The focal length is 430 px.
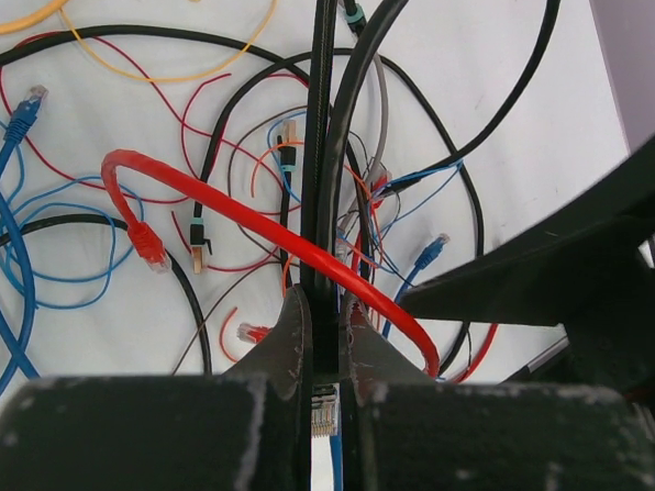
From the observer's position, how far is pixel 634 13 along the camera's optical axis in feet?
1.924

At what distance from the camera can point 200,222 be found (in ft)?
1.083

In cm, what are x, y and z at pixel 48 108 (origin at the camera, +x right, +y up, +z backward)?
(-19.4, 9.6, -29.9)

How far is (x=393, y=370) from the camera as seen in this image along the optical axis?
0.080 metres

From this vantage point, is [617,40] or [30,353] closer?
[30,353]

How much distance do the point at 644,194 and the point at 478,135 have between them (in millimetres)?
322

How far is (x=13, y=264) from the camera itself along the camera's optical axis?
0.287m

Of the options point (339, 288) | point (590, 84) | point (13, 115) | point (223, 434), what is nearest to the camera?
point (223, 434)

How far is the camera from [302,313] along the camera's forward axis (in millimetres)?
116

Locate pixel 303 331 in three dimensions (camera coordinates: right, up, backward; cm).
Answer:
(-0.6, -2.1, -10.3)

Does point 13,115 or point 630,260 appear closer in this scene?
point 630,260

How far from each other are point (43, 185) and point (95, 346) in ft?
0.387

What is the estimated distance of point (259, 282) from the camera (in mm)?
358

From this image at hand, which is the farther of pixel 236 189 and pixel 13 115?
pixel 236 189

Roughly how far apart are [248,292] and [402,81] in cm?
25.8

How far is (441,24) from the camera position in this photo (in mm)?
452

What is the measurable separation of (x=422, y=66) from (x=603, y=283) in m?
0.339

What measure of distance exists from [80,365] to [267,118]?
238mm

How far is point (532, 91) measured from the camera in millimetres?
512

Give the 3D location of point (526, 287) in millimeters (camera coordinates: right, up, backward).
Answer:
(78, -16, -165)

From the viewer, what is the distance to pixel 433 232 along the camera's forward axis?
0.441m

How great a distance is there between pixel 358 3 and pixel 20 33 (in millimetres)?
276

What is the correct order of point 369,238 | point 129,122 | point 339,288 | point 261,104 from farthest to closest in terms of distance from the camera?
point 369,238
point 261,104
point 129,122
point 339,288
